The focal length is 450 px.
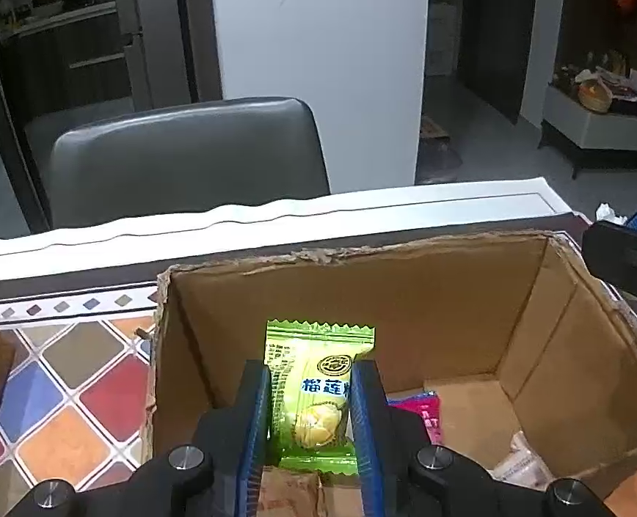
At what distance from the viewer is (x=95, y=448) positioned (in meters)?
0.30

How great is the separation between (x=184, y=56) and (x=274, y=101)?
0.78 m

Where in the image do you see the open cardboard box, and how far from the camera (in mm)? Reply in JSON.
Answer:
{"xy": [592, 340], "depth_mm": 219}

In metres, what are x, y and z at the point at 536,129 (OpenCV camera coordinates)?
(1.282, -0.755, 2.353)

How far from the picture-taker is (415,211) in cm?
54.0

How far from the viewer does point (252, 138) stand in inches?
21.95

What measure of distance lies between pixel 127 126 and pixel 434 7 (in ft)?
10.14

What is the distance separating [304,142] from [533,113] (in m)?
2.31

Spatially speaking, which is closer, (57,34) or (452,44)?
(57,34)

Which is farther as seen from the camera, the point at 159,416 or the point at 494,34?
the point at 494,34

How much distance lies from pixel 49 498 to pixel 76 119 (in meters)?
3.25

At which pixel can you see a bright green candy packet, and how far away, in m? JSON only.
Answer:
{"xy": [316, 397], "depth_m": 0.111}

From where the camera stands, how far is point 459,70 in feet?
10.52

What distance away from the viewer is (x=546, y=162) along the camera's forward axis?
2.18 metres

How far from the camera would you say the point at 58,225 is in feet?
1.76

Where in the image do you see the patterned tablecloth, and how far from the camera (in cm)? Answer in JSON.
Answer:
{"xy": [72, 420], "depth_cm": 31.6}

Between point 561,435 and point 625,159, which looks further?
point 625,159

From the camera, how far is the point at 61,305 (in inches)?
16.58

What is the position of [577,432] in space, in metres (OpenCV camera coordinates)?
(0.161, 0.107, 0.232)

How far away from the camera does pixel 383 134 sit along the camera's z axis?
1.36 metres
